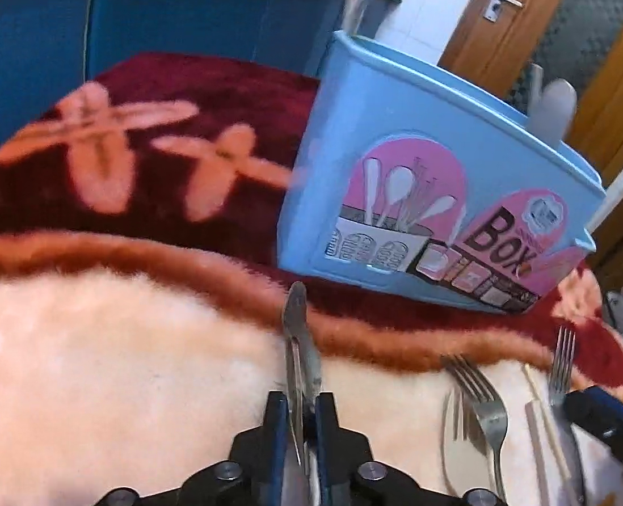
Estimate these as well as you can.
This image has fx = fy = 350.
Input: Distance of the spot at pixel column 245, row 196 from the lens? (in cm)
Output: 20 centimeters.
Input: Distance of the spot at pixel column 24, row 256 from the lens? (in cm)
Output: 12 centimeters.
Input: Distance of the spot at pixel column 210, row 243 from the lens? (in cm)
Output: 17 centimeters.
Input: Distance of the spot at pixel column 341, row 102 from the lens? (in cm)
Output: 12 centimeters.
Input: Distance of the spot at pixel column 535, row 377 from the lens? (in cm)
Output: 17 centimeters.
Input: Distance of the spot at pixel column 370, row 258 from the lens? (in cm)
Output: 17 centimeters.
